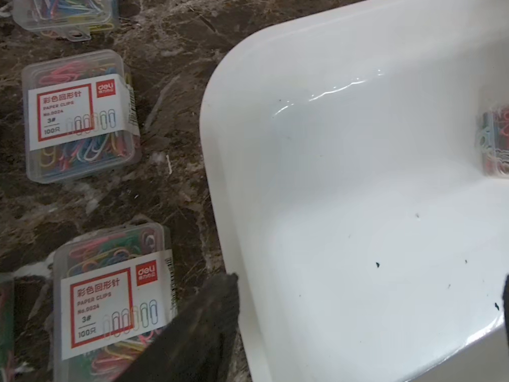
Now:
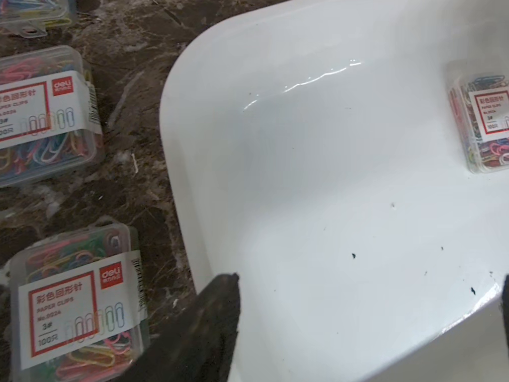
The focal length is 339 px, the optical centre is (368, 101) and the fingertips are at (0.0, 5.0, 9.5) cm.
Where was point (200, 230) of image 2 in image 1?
[236, 233]
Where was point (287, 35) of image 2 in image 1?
[317, 46]
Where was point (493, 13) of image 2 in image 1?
out of view
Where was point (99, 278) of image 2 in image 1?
[135, 275]
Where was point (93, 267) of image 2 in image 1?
[130, 264]
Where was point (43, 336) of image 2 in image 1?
[82, 328]
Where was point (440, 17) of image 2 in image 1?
[466, 30]
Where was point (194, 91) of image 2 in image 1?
[230, 98]
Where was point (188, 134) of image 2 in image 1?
[225, 139]
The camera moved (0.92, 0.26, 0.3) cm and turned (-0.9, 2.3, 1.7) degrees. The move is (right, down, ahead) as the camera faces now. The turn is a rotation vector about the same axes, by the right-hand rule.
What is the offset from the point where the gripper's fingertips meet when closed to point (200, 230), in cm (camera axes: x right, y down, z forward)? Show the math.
In image 1: (236, 233)
Lens distortion: small
Without the rotation = (236, 233) rotated by (0.9, -2.3, -1.7) degrees = (225, 233)
Shift in x = 225 - 200 = 25 px
Pixels from centre = 225 - 368 = -143 px
Depth = (focal length * move right - pixels from centre * move ahead) / shift = (339 * 0.92 - (-143) * 0.3) / 25 = (311.88 - (-42.9)) / 25 = 354.78 / 25 = 14.2 cm
Right of the camera: about -7.1 cm
Down from the camera: about 5.0 cm
Offset = (right, down, depth) - fingertips = (-7.1, 5.0, 14.2) - (0.0, 5.0, 9.5) = (-7.1, 0.0, 4.7) cm
Would closing now pinch that exact spot? no
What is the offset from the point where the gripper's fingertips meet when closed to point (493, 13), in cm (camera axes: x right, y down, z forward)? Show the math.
In image 1: out of view, so can't triangulate
Depth: about 30.3 cm
Right of the camera: about 11.2 cm
Down from the camera: about -7.4 cm
Offset = (right, down, depth) - fingertips = (11.2, -7.4, 30.3) - (0.0, 5.0, 9.5) = (11.2, -12.4, 20.8) cm
Would closing now pinch that exact spot? no
